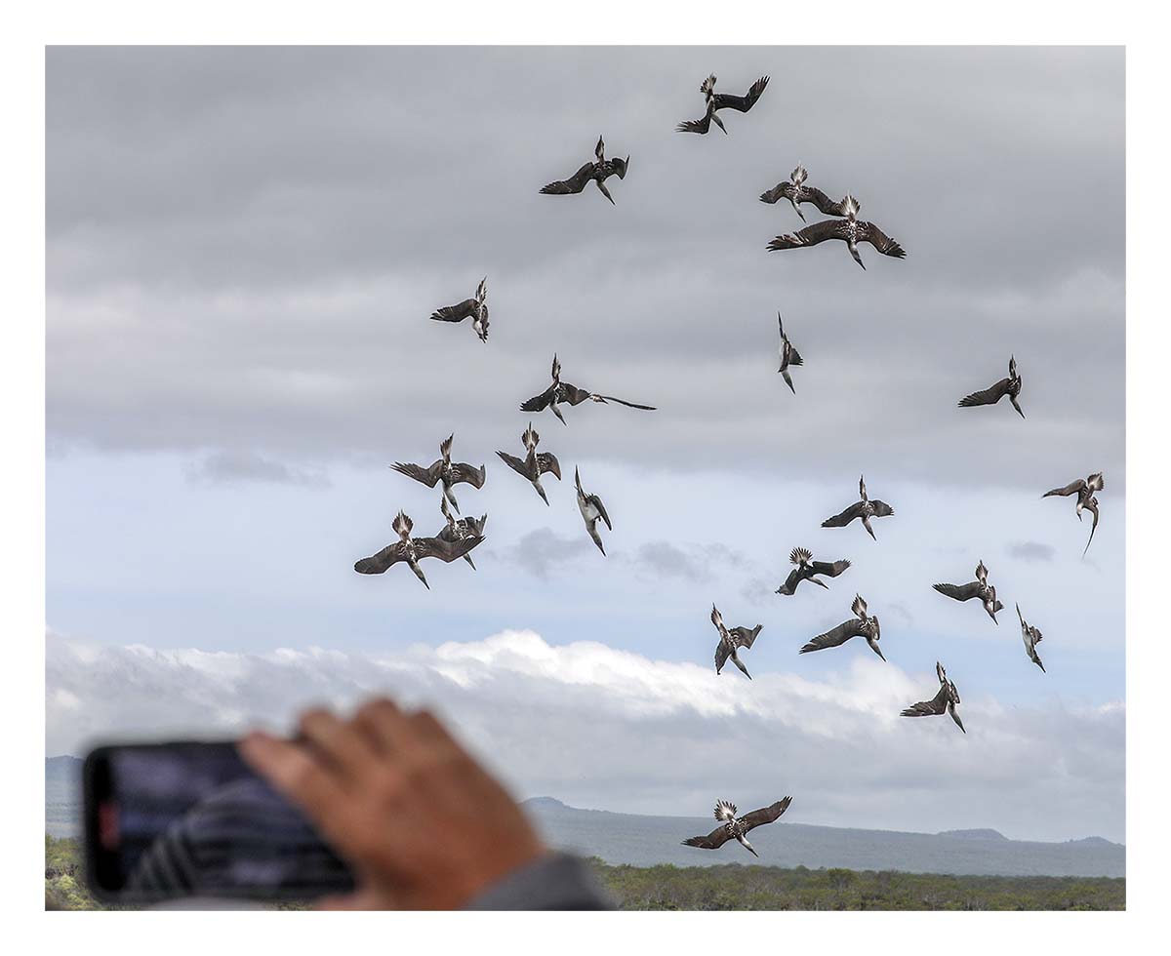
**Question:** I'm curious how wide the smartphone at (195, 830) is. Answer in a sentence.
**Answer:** To grasp the smartphone at (195, 830), the gripper must open about 70 mm.

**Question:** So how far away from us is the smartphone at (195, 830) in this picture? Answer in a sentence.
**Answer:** By my estimate, the smartphone at (195, 830) is 1002 mm from the camera.

